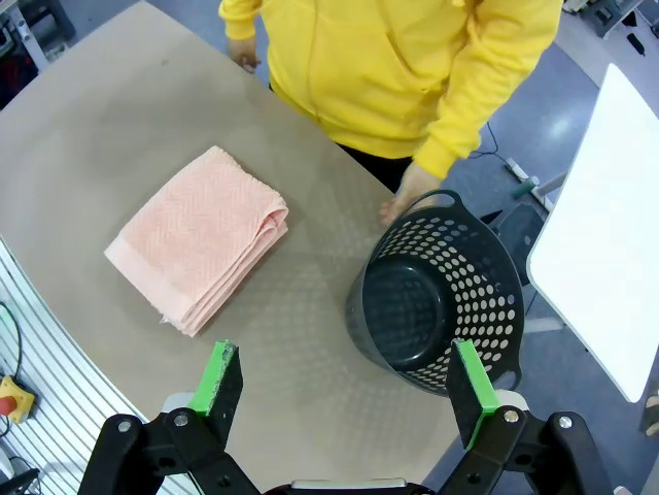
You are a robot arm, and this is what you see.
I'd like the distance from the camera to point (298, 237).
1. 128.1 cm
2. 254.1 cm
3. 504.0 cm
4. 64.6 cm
4.
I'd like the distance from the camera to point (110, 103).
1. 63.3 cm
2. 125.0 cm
1.
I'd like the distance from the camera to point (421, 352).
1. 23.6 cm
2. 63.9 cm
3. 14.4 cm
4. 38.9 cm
2.
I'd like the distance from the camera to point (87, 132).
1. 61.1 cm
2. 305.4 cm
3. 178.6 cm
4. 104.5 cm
1.
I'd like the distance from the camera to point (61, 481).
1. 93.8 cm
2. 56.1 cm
2.
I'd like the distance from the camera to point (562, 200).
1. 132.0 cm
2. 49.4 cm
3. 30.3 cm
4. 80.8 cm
4.
